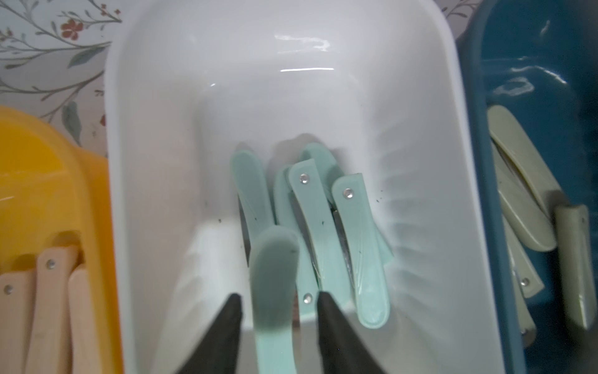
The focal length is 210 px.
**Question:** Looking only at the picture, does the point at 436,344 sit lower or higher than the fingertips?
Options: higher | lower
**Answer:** lower

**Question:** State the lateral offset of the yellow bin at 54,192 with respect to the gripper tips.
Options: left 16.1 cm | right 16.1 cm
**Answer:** left 16.1 cm

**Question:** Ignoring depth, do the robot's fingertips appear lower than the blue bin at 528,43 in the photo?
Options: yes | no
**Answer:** yes

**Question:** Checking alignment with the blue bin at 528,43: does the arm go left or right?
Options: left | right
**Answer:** right

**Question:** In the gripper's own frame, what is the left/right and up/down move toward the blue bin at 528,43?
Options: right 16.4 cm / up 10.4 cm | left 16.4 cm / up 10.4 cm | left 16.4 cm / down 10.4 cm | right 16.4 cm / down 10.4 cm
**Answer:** right 16.4 cm / up 10.4 cm

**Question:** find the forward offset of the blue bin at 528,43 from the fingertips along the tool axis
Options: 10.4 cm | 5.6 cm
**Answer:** 10.4 cm

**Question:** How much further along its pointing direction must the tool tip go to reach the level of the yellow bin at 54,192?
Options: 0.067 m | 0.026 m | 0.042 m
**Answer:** 0.067 m

